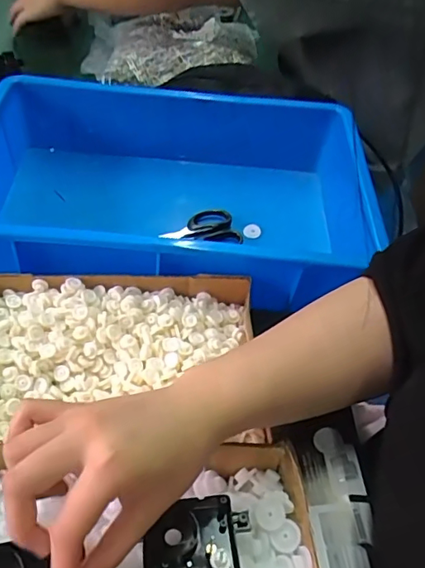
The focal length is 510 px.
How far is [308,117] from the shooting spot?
62.7 centimetres

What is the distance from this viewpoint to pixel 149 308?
1.497 feet

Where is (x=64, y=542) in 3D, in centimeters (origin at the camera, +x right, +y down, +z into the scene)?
(-7.7, 13.4, 25.2)

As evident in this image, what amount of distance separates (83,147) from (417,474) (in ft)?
1.68

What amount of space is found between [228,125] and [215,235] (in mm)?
153

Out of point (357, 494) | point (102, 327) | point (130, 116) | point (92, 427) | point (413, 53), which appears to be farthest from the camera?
point (413, 53)

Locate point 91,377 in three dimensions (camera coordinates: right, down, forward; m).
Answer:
(-0.102, 0.079, 0.418)

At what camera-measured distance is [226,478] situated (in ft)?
1.26

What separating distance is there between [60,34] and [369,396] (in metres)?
0.79

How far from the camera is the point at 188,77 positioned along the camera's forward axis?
2.082 feet

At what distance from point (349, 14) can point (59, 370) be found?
0.58m

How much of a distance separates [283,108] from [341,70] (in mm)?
180

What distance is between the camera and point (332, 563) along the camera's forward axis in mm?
357

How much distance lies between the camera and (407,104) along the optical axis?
823 millimetres

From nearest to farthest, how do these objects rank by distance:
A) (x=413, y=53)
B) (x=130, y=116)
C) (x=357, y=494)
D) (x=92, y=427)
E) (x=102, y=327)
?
(x=92, y=427) → (x=357, y=494) → (x=102, y=327) → (x=130, y=116) → (x=413, y=53)

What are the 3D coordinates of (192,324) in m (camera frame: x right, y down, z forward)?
(-0.019, 0.036, 0.453)

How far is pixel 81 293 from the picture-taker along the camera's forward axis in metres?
0.45

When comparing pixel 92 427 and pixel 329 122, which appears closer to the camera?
pixel 92 427

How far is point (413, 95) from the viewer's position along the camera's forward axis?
2.672 feet

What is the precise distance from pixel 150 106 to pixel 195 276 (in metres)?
0.25

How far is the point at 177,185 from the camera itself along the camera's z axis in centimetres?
66.0

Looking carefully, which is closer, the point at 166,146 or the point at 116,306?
the point at 116,306

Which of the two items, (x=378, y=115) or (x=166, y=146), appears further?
(x=378, y=115)
